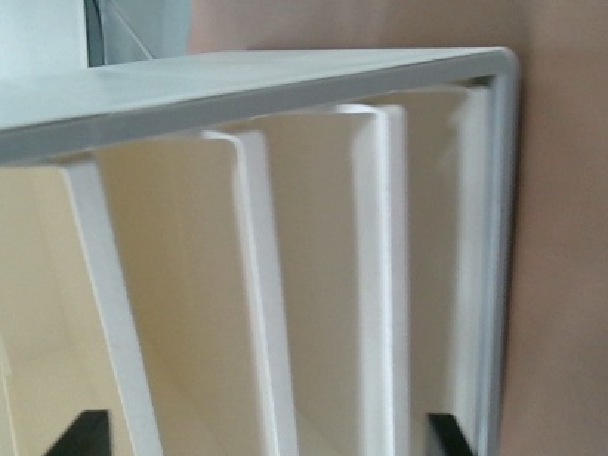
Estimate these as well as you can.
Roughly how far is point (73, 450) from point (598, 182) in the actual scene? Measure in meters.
0.258 meters.
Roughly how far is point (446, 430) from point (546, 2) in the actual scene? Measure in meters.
0.231 meters.
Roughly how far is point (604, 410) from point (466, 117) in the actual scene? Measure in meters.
0.173 meters.
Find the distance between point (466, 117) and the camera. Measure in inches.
12.0 inches.
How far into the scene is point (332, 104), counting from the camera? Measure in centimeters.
24.9 centimeters.
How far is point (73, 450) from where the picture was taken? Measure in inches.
5.1 inches.
